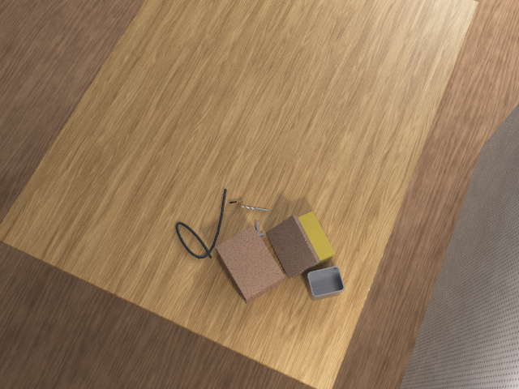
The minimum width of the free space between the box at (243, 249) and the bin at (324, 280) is 1.8 inches.
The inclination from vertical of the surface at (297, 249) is 56°.
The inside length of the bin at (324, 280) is 2.5 inches.
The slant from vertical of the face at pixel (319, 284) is 90°.
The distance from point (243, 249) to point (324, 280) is 7.4 inches.
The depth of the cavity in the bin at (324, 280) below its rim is 1.7 inches.
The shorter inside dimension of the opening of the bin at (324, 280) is 1.9 inches.
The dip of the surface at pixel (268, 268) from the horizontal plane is 0°.
